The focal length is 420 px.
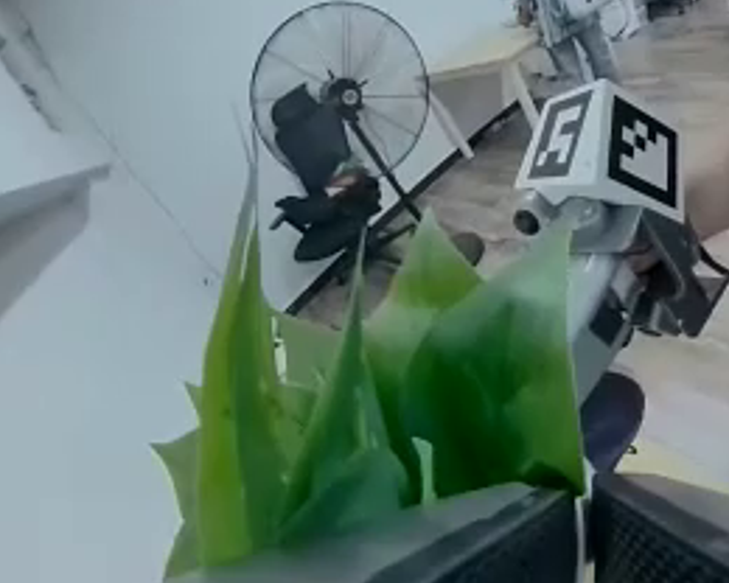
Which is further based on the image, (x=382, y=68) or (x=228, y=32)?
(x=228, y=32)

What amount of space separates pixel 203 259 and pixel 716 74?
11.662 ft

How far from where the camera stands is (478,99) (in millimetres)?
3237

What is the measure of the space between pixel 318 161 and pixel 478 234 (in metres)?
1.074

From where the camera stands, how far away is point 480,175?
290.0 centimetres

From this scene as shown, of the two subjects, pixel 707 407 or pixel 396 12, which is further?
pixel 396 12

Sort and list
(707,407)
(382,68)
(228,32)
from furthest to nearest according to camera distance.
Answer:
(228,32) → (382,68) → (707,407)

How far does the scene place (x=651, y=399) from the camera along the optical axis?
110.0cm

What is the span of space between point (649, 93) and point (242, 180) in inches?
107.84

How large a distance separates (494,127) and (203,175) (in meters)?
2.236

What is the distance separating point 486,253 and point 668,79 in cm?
191.8

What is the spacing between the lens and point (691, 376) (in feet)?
3.388

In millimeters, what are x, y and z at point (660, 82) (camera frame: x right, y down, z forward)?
(1937, -1543, 2266)

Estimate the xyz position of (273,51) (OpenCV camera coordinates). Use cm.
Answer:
(-43.9, -95.7, 174.4)

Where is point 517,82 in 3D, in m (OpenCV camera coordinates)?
(0.773, -1.202, 2.153)

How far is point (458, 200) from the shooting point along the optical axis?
2854 mm

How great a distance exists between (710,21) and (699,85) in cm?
150.5

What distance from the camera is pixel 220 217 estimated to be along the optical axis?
110.17 inches

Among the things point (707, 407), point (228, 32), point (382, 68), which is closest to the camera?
point (707, 407)

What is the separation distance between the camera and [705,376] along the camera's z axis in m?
0.994

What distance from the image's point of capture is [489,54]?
2283 millimetres

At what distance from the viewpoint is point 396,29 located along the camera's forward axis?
1.753 meters
